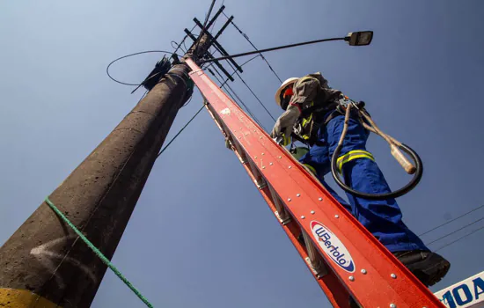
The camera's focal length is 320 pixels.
When the blue work uniform seen at column 363, row 182 and the work boot seen at column 424, row 265 are compared by distance to the camera, the closer is the work boot.
The estimated width of the work boot seen at column 424, row 265 is 0.13 m.
The work boot seen at column 424, row 265 and the blue work uniform seen at column 363, row 182 sit about 0.47 m from each other.
